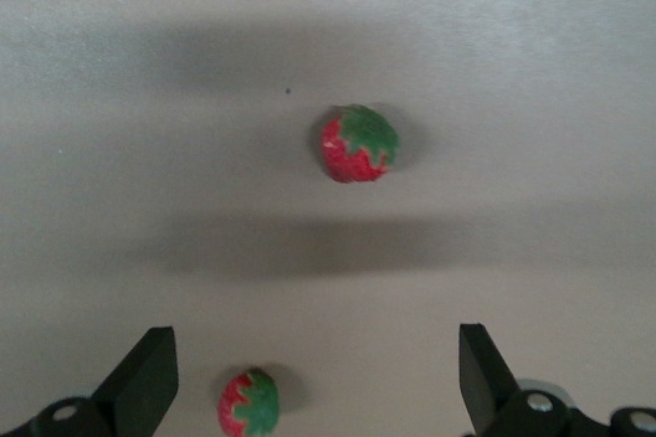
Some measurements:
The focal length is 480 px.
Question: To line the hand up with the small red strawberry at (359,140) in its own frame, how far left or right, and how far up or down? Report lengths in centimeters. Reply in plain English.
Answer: To center the small red strawberry at (359,140) on the tool axis, the gripper moves 1.5 cm to the right and 6.2 cm up.

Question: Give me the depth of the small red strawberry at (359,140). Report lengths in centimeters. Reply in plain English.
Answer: The small red strawberry at (359,140) appears at a camera distance of 20.0 cm.

